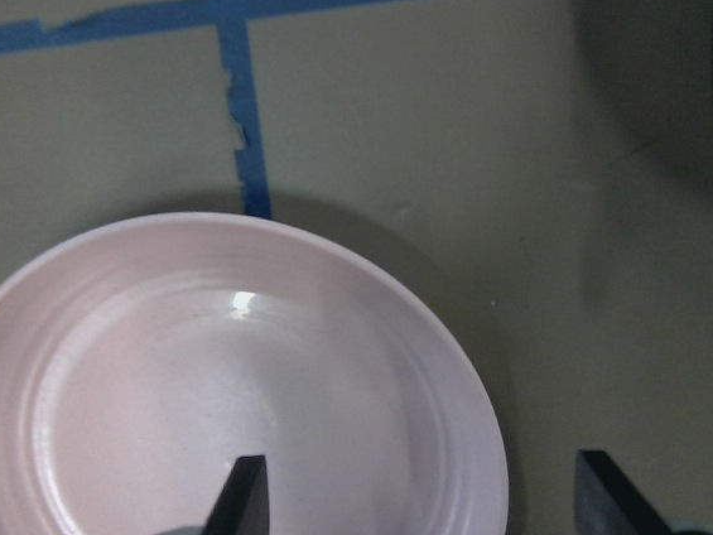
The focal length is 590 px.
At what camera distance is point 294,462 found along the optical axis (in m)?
0.242

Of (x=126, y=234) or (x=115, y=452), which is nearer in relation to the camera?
(x=126, y=234)

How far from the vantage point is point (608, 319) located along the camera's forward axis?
221mm

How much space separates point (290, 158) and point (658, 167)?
0.133 meters

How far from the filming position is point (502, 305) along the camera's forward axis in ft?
0.733

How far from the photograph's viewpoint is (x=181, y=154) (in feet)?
0.725

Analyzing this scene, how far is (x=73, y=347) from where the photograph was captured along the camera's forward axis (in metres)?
0.232

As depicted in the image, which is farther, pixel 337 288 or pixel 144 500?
pixel 144 500

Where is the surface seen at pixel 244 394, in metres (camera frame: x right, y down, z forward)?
(-0.045, 0.051, 0.238)

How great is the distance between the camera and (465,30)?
0.203 meters

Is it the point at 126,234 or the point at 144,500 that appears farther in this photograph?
the point at 144,500

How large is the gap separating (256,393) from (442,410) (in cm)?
7.5

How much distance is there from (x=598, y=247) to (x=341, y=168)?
0.100 meters

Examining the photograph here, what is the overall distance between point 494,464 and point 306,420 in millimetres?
76

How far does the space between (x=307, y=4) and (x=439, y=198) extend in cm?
8.3

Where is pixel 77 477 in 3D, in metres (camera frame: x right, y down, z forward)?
(-0.113, 0.086, 0.241)

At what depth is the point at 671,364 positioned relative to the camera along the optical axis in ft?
0.732

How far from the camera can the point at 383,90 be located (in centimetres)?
21.0

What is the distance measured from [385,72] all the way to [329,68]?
0.020m

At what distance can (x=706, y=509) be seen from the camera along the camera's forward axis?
236 millimetres

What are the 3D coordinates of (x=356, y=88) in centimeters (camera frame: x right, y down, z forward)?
(0.0, -6.4, 21.0)
